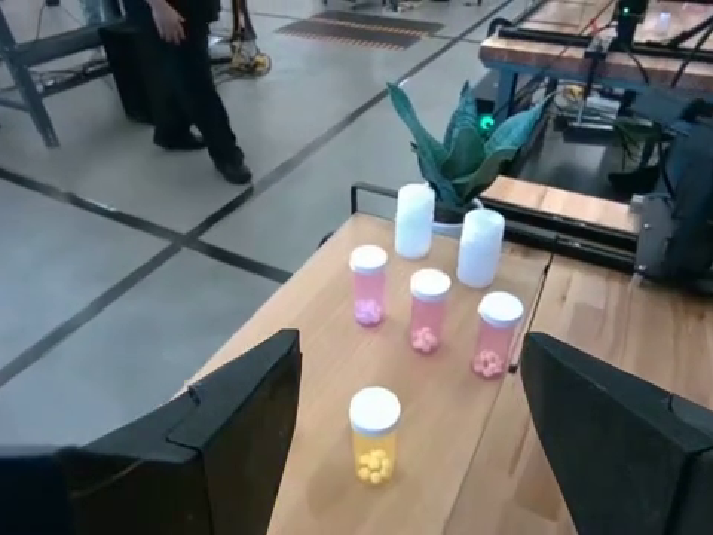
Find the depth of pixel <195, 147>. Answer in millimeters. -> 2822 mm
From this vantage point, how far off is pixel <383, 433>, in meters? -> 0.240 m
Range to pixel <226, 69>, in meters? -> 3.806 m
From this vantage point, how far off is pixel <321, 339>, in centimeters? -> 36.1 cm
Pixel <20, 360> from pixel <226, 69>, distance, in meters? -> 2.866 m
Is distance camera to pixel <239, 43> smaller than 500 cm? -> yep
